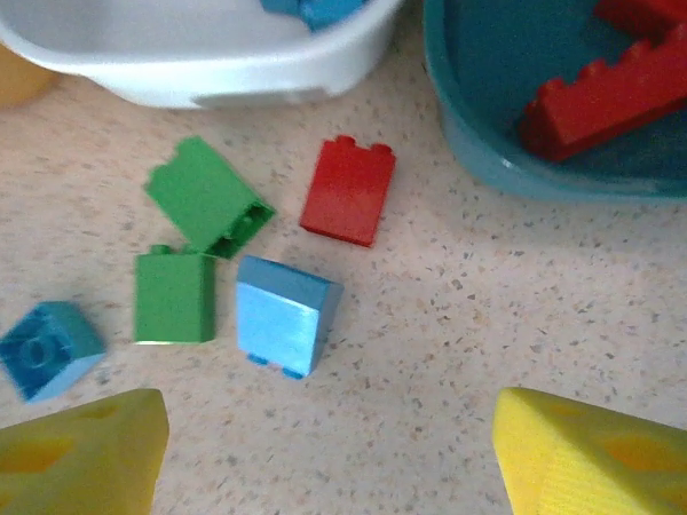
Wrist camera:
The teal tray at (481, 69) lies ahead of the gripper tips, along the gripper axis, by 136 mm.
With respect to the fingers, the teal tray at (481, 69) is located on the right.
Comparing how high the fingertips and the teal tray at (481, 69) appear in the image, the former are lower.
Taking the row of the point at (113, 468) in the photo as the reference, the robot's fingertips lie above it.
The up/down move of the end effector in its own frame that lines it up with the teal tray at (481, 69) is 55 mm up.
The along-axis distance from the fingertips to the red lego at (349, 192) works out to 106 mm.
